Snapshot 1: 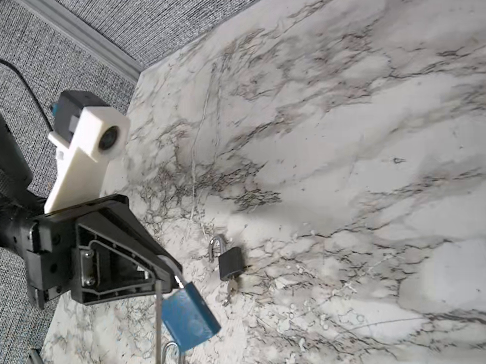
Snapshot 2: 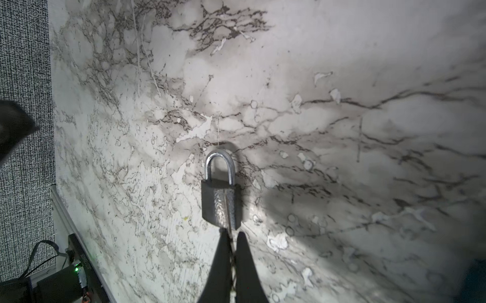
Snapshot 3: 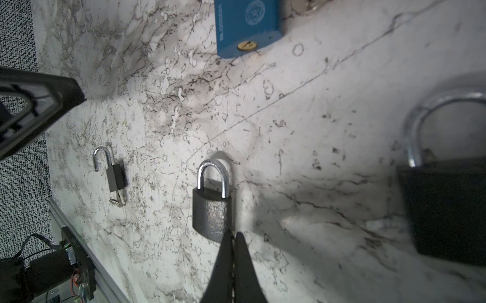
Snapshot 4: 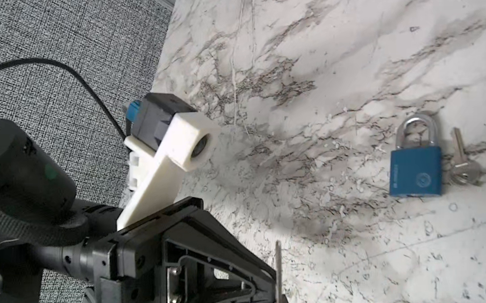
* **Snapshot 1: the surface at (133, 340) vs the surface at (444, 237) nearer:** the surface at (444, 237)
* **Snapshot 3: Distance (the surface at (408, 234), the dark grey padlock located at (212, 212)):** 95 millimeters
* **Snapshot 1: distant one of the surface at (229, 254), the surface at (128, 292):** the surface at (229, 254)
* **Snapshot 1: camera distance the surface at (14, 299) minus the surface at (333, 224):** 333 millimeters
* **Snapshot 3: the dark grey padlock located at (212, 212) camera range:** 111 millimeters
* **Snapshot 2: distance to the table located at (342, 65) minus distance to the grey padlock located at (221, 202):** -33 millimeters
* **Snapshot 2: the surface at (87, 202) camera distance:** 323 millimeters
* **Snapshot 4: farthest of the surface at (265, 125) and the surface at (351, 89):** the surface at (265, 125)
